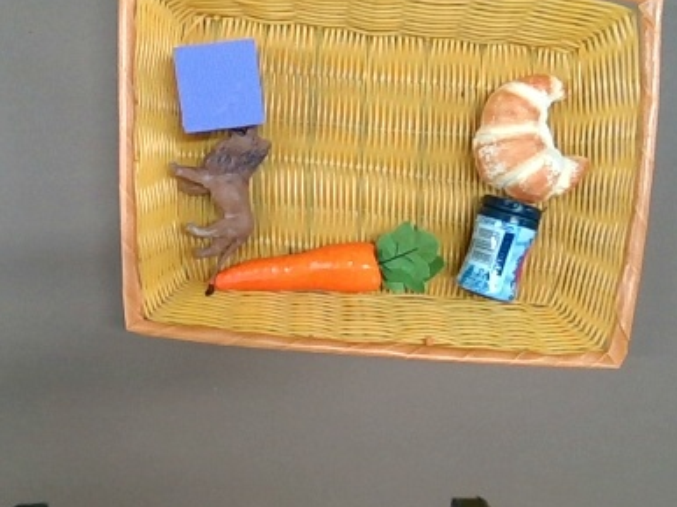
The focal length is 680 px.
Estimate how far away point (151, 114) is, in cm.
51.6
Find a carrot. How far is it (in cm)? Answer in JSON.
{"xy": [402, 260], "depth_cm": 54.2}
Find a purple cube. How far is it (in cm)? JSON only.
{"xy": [218, 72], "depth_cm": 48.7}
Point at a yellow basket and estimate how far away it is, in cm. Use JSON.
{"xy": [383, 55], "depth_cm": 54.7}
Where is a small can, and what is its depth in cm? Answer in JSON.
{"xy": [507, 225], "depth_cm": 52.7}
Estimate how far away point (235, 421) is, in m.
0.59
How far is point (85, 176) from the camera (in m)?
0.57
